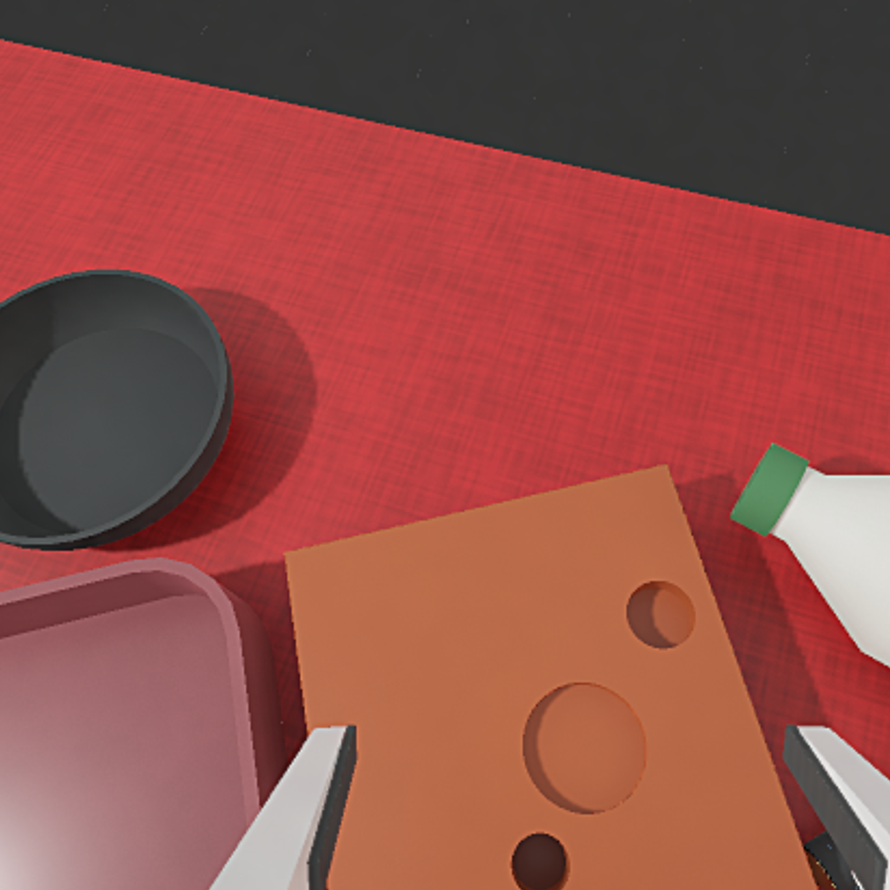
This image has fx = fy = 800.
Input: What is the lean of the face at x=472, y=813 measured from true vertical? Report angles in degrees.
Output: 90°.
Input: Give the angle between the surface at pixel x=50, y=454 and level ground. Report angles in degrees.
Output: 0°.
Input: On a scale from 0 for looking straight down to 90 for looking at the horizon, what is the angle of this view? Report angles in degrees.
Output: 25°.
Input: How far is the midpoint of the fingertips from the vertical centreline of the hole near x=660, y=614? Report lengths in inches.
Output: 2.5 inches.
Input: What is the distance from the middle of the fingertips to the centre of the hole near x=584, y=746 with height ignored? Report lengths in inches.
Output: 0.6 inches.
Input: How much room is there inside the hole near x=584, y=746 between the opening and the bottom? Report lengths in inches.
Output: 0.2 inches.
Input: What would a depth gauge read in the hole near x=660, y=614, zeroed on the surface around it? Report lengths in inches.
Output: 0.4 inches.
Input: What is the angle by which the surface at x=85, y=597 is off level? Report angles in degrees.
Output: 90°.
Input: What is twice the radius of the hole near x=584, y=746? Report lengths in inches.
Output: 1.5 inches.
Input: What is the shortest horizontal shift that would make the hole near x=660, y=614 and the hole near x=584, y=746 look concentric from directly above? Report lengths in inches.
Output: 1.9 inches.
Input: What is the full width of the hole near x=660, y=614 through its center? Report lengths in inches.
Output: 0.9 inches.
